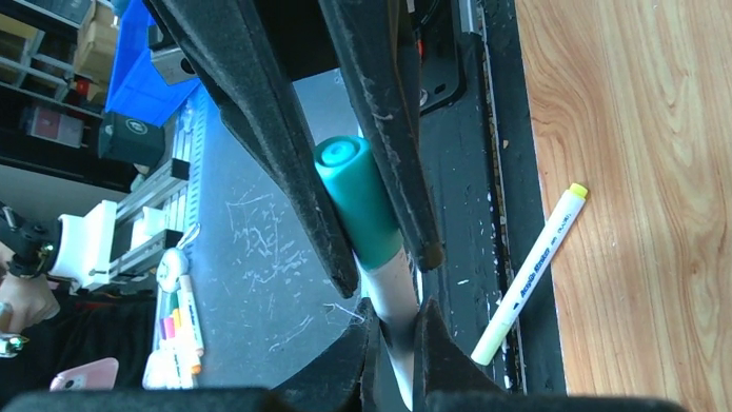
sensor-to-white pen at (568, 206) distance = 258 mm
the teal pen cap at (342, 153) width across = 11 mm
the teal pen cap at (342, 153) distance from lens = 89 mm
